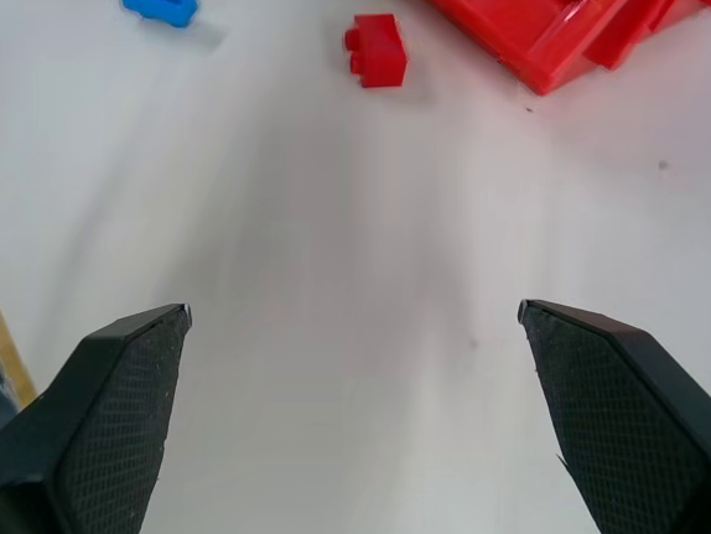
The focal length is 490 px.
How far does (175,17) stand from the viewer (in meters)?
0.223

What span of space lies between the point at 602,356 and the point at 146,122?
207 millimetres

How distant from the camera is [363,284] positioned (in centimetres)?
18.2

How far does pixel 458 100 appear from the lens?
0.762ft

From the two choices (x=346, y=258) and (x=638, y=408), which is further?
(x=346, y=258)

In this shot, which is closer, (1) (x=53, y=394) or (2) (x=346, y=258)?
(1) (x=53, y=394)

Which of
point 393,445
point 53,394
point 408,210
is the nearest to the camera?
point 53,394

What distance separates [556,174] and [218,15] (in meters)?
0.186

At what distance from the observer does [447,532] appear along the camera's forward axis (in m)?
0.139

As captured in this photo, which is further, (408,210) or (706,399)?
(408,210)

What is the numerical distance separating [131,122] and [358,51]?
107 mm

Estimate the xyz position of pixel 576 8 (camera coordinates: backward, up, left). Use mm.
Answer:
(-190, 99, -84)

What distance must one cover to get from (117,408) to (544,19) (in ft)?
0.703

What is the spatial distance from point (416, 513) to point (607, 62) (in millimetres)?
202

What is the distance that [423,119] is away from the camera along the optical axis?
225mm

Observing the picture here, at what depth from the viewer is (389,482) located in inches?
5.79

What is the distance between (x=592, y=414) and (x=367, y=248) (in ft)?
0.397

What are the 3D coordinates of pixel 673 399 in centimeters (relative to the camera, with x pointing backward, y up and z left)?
(-6.4, -1.7, -4.1)

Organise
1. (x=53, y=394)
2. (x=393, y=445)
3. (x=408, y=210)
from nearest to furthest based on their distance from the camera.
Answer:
1. (x=53, y=394)
2. (x=393, y=445)
3. (x=408, y=210)

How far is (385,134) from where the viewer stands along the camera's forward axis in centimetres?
22.0

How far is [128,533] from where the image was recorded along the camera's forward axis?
0.224ft

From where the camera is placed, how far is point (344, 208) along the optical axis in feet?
0.649

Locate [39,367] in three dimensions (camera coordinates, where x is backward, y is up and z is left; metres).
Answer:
(-0.159, -0.034, 0.107)
